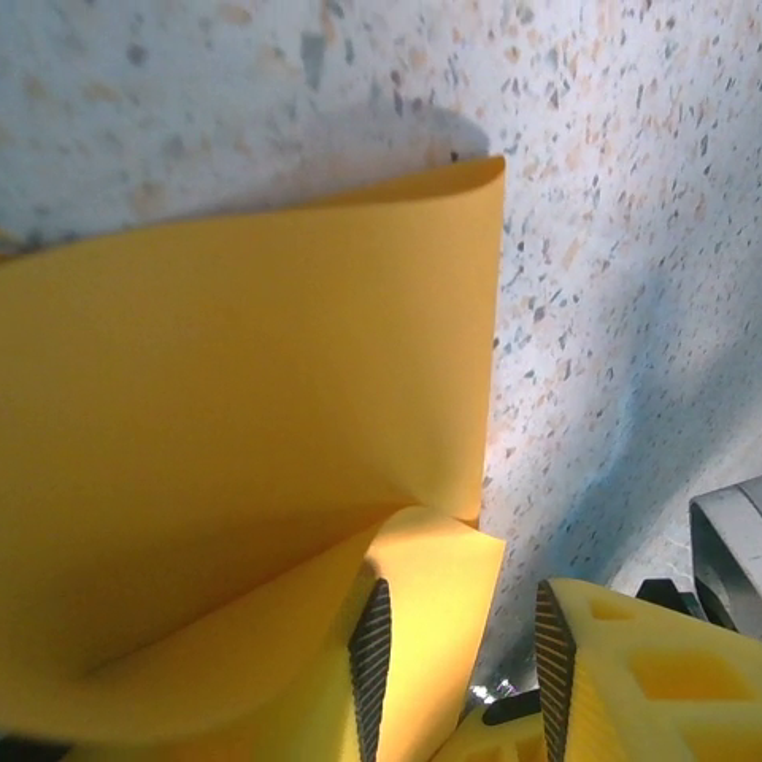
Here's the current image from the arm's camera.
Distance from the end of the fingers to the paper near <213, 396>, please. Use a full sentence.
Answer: The paper near <213, 396> is located 0.052 meters from the end effector's fingertips.
